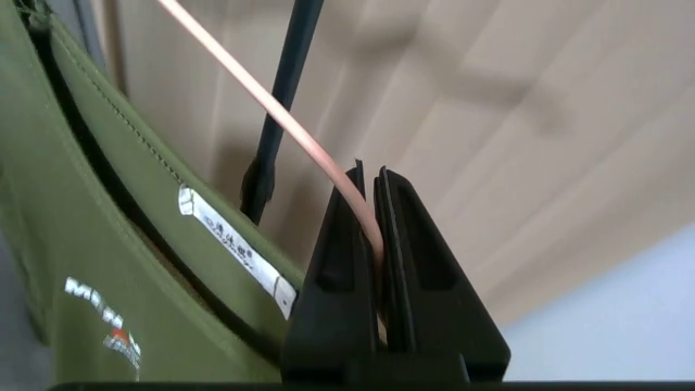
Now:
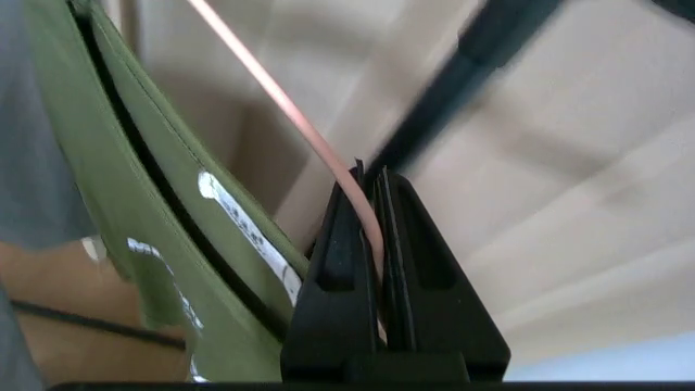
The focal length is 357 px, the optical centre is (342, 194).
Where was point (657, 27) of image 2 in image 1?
out of view
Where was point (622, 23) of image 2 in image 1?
out of view
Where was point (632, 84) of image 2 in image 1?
out of view
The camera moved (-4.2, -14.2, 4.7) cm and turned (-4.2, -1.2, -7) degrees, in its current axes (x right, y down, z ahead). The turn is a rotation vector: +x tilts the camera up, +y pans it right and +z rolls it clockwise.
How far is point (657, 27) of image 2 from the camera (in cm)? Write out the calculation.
In image 1: out of view, so can't triangulate
Depth ≈ 27.9 cm
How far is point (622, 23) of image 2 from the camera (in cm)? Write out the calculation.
In image 1: out of view, so can't triangulate
Depth ≈ 28.0 cm
